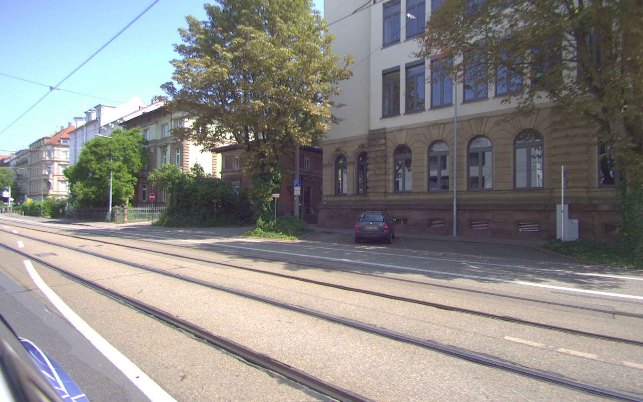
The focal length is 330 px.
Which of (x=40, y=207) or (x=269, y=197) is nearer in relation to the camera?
(x=269, y=197)

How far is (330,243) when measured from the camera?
1527cm

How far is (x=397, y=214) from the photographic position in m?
20.5

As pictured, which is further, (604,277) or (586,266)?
(586,266)

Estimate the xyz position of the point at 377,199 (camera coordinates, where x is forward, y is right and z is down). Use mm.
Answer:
(21406, 3904, -42)

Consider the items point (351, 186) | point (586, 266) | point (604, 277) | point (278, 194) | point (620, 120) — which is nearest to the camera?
point (604, 277)

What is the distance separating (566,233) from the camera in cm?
1330

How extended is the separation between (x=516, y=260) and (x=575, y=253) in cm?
243

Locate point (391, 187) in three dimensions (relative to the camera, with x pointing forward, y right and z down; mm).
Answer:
(21135, 4752, -747)

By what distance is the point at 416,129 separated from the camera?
2007 centimetres

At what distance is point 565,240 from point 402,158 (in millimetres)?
10172

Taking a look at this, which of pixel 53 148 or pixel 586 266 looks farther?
pixel 53 148

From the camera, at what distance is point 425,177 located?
64.7 feet

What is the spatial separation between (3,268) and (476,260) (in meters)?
12.0

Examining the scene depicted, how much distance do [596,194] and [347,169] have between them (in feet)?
45.7

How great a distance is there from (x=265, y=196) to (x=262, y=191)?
0.39m

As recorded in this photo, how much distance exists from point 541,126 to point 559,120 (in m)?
0.76

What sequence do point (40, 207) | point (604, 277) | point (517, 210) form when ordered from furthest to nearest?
point (40, 207) > point (517, 210) > point (604, 277)

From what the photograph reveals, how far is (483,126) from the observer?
17.7 m

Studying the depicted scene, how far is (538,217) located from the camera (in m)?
15.9

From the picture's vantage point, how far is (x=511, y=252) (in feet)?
39.4

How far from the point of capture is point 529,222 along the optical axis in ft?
53.8

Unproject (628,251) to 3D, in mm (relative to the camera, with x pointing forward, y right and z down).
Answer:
(9759, 9119, 1460)
